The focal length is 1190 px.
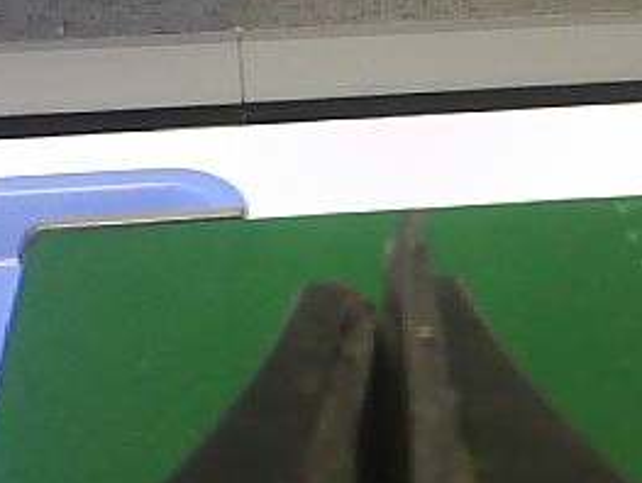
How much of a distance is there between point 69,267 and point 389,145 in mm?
219

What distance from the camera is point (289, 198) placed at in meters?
0.561

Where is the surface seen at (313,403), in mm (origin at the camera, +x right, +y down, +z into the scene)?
(0, 12, 93)

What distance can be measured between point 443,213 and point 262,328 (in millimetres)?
86

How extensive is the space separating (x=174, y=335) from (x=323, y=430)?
30.9 centimetres

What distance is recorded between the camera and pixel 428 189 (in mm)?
564

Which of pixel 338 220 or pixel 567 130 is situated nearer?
pixel 338 220

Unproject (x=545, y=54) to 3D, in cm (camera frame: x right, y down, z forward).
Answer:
(11.5, -9.5, 60.1)

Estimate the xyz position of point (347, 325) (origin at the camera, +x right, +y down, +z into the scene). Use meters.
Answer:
(0.002, 0.007, 0.107)

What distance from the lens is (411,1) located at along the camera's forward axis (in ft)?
1.886

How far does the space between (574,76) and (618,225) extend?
198mm

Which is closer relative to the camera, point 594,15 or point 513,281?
point 513,281

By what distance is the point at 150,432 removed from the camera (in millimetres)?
362

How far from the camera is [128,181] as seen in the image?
1.724 feet

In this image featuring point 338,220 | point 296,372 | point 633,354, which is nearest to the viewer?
point 296,372

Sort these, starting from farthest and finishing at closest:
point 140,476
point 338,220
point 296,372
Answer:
point 338,220 > point 140,476 > point 296,372

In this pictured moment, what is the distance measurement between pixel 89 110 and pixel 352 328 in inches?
20.66

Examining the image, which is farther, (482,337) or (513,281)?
(513,281)

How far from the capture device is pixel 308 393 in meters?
0.094

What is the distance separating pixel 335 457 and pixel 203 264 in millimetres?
336

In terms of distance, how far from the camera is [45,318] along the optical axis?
1.317 feet

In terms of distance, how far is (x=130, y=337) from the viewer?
393 millimetres

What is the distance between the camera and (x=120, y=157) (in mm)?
593
